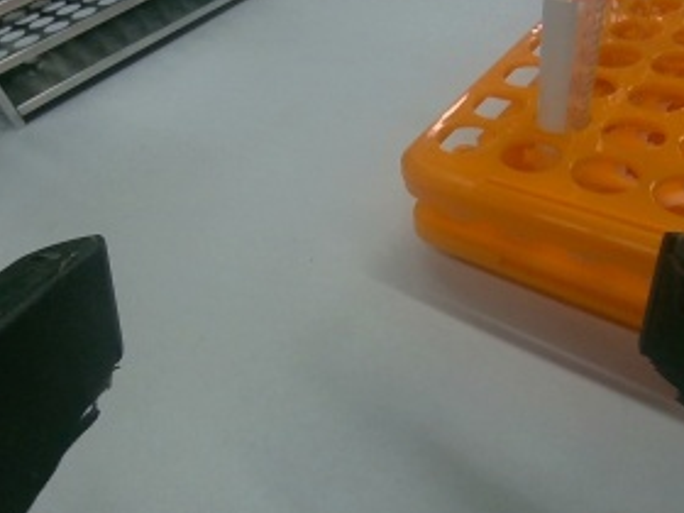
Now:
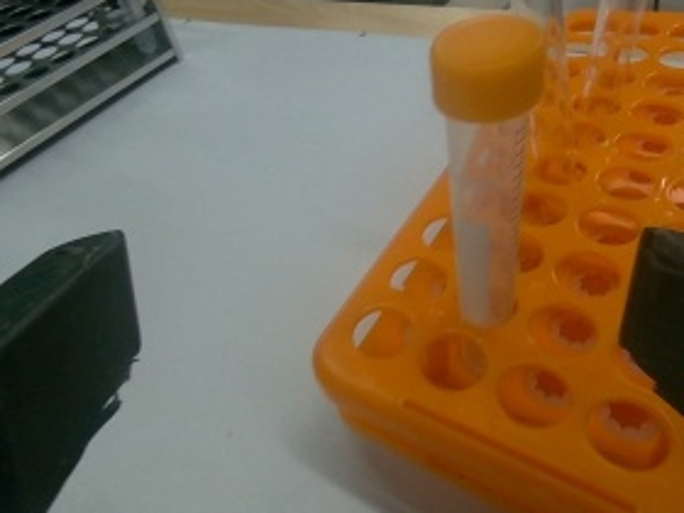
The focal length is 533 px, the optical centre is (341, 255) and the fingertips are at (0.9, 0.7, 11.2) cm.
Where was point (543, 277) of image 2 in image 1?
[616, 101]
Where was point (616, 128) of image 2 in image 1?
out of view
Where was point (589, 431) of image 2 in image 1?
[657, 195]
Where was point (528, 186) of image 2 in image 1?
[605, 41]
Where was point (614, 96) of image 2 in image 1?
out of view
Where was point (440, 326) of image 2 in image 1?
[519, 135]
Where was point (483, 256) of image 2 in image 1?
[567, 66]
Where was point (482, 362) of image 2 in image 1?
[557, 155]
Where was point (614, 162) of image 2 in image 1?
out of view
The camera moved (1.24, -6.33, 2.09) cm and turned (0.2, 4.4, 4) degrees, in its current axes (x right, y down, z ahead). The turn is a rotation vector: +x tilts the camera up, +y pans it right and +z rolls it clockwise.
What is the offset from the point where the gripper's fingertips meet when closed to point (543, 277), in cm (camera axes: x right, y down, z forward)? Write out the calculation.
Same point in image 1: (616, 101)
Lens distortion: small
Without the rotation = (616, 101) rotated by (-0.2, -4.4, -4) degrees = (555, 92)
Shift in y = 92 − 277 = -185 px
Pixels from centre = 92 − 255 = -163 px
Depth = (focal length × move down − pixels from centre × move ahead) / shift = (533 × (-6.33) − (-163) × 2.09) / (-185) = (-3373.89 − (-340.67)) / (-185) = -3033.22 / (-185) = 16.4 cm
Right of the camera = (x − centre x) × depth / focal length = (543 − 341) × 16.4 / 533 = 6.2 cm
Down from the camera = (y − centre y) × depth / focal length = (277 − 255) × 16.4 / 533 = 0.7 cm
From the fingertips = (right, down, depth) − fingertips = (6.2, 0.7, 16.4) − (0.9, 0.7, 11.2) = (5.3, 0.0, 5.2) cm
If I closed now, would that point be between the fingertips? no
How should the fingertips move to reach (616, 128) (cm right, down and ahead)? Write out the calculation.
Same point in image 1: out of view, so can't triangulate
Depth by eye ≈ 20.3 cm
Right of the camera = (x − centre x) × depth / focal length = (616 − 341) × 20.3 / 533 = 10.5 cm
Down from the camera = (y − centre y) × depth / focal length = (128 − 255) × 20.3 / 533 = -4.8 cm
From the fingertips = (right, down, depth) − fingertips = (10.5, -4.8, 20.3) − (0.9, 0.7, 11.2) = (9.6, -5.5, 9.1) cm
If I closed now, would that point be between the fingertips? no
